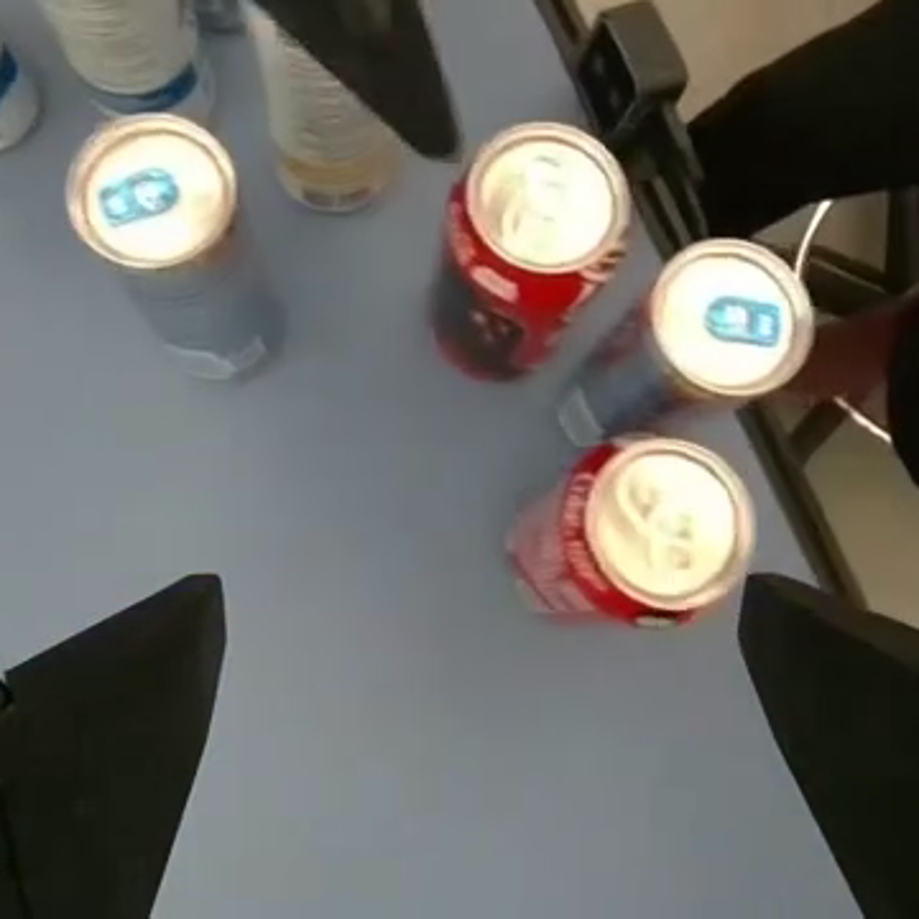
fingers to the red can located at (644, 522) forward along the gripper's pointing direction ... 5.6 in
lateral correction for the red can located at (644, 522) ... right
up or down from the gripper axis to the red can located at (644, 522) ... down
